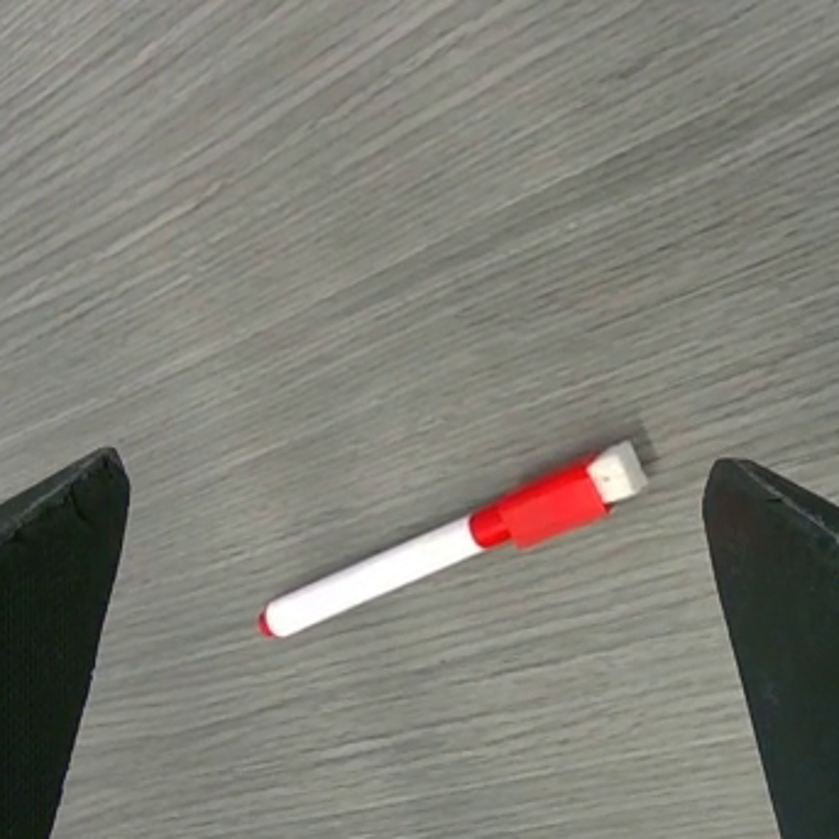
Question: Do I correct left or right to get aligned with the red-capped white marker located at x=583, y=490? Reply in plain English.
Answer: Right, that's it.

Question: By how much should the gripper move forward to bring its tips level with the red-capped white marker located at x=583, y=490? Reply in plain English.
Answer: 0.026m from the fingertips.

